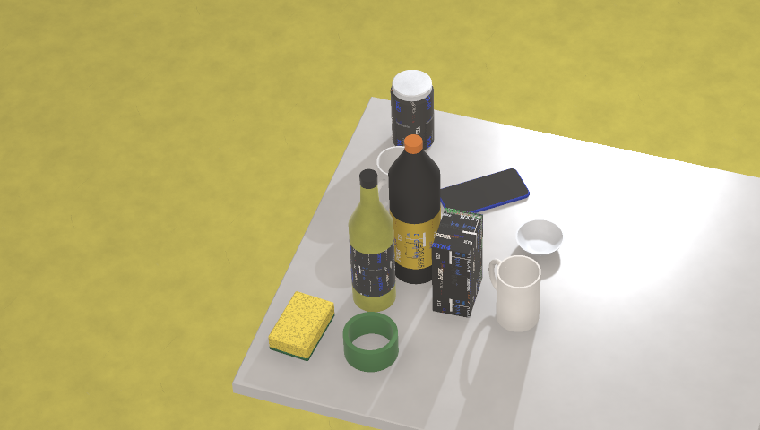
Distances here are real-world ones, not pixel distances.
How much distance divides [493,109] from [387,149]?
1.441 m

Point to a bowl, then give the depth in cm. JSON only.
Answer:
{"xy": [539, 236], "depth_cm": 363.6}

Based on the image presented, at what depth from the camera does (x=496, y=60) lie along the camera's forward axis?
17.043 feet

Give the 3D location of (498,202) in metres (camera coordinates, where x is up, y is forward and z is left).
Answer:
(0.022, 3.691, -0.215)

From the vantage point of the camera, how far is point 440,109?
5.077 meters

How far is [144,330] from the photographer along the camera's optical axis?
4.612 meters

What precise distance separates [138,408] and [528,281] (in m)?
1.279

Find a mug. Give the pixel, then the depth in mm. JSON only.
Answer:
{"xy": [516, 292], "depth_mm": 3417}

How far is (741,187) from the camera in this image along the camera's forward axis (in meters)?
3.710

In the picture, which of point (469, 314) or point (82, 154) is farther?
point (82, 154)

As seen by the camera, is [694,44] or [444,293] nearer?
[444,293]

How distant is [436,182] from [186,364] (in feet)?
4.266

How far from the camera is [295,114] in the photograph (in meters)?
5.081

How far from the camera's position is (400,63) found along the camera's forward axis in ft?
17.056

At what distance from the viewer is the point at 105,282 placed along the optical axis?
4.715m

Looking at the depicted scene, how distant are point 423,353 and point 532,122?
5.466 ft

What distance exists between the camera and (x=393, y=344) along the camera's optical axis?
3.422m

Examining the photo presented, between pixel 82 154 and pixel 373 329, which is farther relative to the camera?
pixel 82 154

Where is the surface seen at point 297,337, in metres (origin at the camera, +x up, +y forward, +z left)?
(-0.208, 3.454, 0.139)
